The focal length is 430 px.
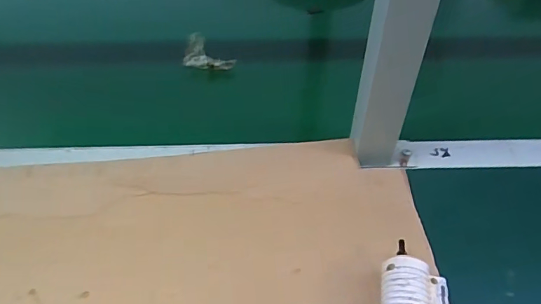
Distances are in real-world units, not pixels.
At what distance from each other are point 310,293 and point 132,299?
147 mm

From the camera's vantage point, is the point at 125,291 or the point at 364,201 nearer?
the point at 125,291

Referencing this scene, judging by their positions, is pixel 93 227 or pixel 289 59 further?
pixel 289 59

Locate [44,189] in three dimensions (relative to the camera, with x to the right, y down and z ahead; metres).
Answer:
(-0.224, 0.037, 0.426)

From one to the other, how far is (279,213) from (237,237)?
1.89 inches

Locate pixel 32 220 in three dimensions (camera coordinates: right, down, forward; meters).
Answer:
(-0.223, 0.065, 0.404)

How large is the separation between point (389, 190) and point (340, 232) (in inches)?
2.82

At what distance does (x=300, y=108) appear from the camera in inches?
38.38

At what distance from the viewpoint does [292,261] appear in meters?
0.38

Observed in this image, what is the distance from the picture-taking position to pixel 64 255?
14.99 inches

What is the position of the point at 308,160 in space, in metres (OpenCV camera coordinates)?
(0.040, 0.009, 0.454)

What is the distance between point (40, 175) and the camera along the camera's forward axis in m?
0.44

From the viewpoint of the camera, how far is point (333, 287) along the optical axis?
1.205 ft

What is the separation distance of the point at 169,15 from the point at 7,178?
20.46 inches

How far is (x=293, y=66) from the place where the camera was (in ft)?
3.06

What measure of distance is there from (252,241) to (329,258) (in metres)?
0.07

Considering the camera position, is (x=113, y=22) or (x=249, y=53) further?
(x=249, y=53)

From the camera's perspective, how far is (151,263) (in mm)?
375

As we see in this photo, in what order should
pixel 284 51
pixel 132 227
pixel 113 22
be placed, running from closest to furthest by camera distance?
pixel 132 227, pixel 113 22, pixel 284 51

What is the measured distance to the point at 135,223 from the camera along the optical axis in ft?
1.32

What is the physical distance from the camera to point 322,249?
1.282ft

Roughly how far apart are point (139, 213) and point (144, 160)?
0.211 feet

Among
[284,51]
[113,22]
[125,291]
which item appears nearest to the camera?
[125,291]
